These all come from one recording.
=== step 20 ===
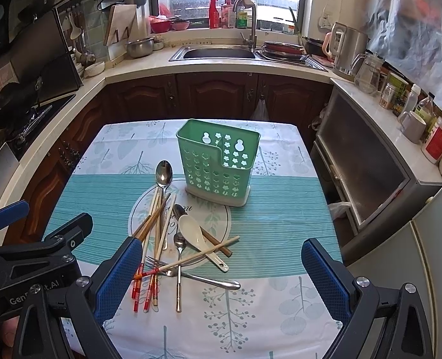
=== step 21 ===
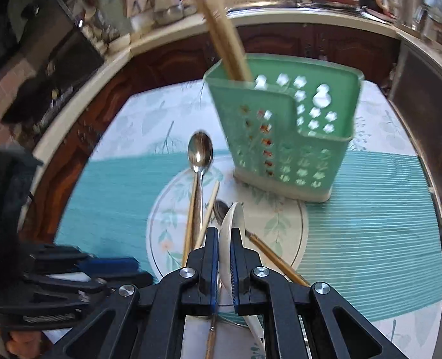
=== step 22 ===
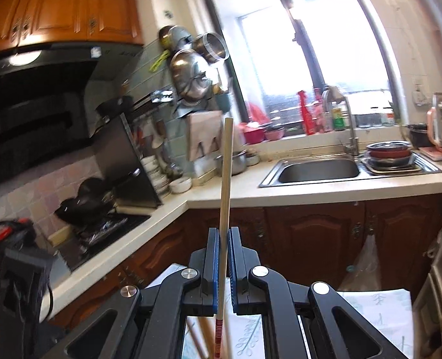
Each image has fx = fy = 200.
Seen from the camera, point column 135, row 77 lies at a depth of 1046 mm.
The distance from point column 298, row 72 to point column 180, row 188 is 1076 mm.
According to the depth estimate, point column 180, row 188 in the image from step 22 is 1023 mm from the camera.
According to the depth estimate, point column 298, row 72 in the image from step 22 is 1126 mm from the camera.
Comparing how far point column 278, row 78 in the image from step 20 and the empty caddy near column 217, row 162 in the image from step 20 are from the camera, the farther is point column 278, row 78 in the image from step 20.
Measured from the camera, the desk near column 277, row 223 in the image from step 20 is 378 mm away.
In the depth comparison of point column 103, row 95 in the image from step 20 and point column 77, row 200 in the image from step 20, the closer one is point column 77, row 200 in the image from step 20.
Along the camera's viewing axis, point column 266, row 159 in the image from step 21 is 215 mm out.
